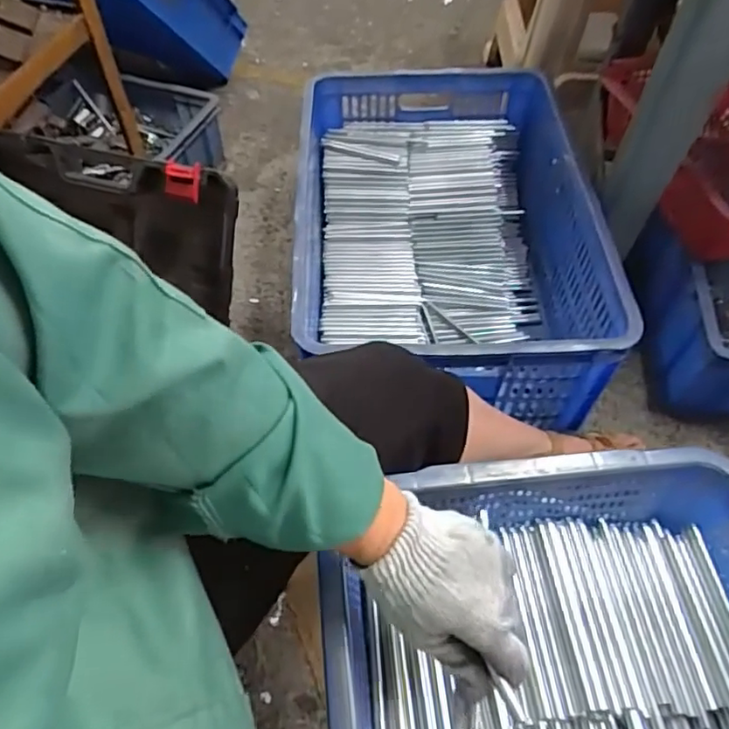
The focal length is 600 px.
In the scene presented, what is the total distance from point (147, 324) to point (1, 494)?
94mm

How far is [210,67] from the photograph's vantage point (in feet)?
4.60

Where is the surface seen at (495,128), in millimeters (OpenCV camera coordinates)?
(242, -437, 1107)

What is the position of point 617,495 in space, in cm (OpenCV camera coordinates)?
(21.6, 11.2, 51.0)

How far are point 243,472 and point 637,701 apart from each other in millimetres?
361

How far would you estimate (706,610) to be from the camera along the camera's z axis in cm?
48.6

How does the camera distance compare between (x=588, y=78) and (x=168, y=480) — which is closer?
(x=168, y=480)

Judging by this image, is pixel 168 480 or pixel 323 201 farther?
pixel 323 201

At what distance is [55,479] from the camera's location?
0.22m

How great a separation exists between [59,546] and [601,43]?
5.367ft

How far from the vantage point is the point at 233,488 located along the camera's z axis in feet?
1.03

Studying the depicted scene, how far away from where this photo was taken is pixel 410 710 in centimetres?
44.1

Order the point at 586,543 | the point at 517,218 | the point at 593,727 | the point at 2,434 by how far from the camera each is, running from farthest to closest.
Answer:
the point at 517,218, the point at 586,543, the point at 593,727, the point at 2,434

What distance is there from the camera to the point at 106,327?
0.822ft

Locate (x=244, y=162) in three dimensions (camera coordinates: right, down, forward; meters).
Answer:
(-0.257, -0.433, 1.279)

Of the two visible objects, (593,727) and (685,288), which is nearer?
(593,727)

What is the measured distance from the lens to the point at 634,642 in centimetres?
47.5

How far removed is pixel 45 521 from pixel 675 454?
454 millimetres

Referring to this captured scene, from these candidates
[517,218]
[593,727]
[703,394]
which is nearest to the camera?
[593,727]

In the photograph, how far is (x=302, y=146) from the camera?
3.144 feet

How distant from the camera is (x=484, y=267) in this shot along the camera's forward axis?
1035 millimetres

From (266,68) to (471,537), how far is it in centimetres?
142.7

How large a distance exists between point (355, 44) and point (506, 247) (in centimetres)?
91.9
